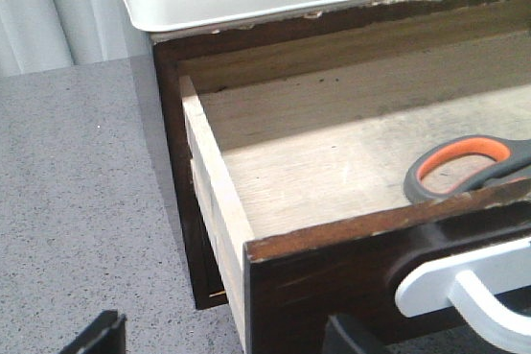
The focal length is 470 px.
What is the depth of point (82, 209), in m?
0.474
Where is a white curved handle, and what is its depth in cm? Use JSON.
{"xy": [506, 328], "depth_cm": 15.8}
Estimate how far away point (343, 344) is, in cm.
9.8
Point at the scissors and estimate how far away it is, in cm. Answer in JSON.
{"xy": [510, 153], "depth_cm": 26.8}
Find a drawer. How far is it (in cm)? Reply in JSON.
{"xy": [306, 129], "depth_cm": 31.1}
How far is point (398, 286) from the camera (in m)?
0.178
